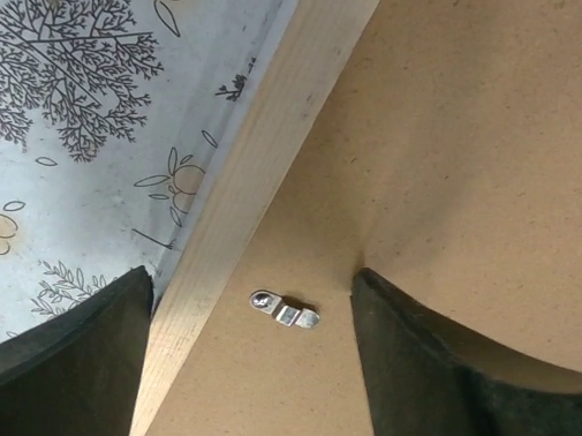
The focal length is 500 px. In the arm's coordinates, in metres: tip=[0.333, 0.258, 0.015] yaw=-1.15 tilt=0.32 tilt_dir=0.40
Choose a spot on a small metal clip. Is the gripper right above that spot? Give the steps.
Small metal clip: at (289, 314)
Where the gripper would land: (250, 272)
Offset right in the picture ≈ 0.013 m
Offset up in the picture ≈ -0.017 m
Picture right, in the arm's axes = (cos(yaw), sin(yaw)) = (cos(-1.15), sin(-1.15)) = (0.408, -0.913)
Picture up, in the arm's axes = (-sin(yaw), cos(yaw)) = (0.913, 0.408)
Move = offset right × picture right + offset up × picture up = 0.013 × (0.408, -0.913) + (-0.017) × (0.913, 0.408) = (-0.010, -0.019) m
New position = tip + move = (0.333, 0.258) + (-0.010, -0.019) = (0.323, 0.239) m
Length of the move = √((-0.010)² + (-0.019)²) = 0.021 m
Lined up (within 0.02 m)? 0.021 ≥ 0.02, so no
